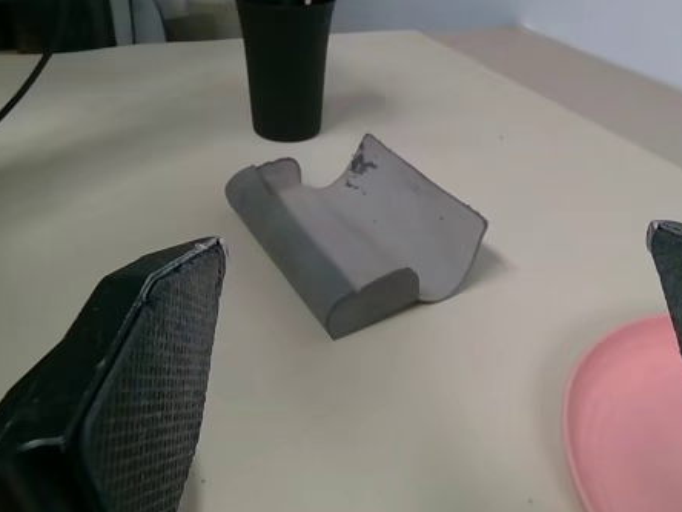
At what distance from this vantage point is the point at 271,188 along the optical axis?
0.41m

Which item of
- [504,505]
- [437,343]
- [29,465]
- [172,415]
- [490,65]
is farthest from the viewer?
[490,65]

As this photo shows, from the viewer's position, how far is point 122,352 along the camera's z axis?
2.62 inches

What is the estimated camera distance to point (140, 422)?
0.229ft

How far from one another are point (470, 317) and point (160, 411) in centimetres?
28.1

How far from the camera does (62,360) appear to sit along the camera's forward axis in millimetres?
66

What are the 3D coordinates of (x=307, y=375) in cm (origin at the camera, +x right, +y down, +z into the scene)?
(-1.5, 5.8, 30.1)

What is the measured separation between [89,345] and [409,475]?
213 mm

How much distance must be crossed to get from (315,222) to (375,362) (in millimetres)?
130

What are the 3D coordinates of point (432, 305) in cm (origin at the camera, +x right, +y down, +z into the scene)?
(5.3, 2.8, 34.6)

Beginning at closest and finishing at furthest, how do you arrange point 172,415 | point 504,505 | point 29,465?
point 29,465 → point 172,415 → point 504,505

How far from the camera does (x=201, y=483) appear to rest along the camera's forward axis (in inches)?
9.95

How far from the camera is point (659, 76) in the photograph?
2.318 feet

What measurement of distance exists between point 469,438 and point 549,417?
41 mm

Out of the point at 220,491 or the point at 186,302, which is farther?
the point at 220,491

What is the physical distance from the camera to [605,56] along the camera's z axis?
76.7 centimetres

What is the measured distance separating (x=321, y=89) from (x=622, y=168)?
266 millimetres

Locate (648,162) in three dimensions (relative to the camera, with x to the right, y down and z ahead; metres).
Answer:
(0.271, -0.082, 0.514)

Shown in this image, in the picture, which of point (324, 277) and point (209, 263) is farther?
point (324, 277)

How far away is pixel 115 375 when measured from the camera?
0.213 feet

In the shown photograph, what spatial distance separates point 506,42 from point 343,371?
66.2 centimetres

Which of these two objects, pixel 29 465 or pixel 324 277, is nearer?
pixel 29 465

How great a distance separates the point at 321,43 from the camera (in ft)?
1.60
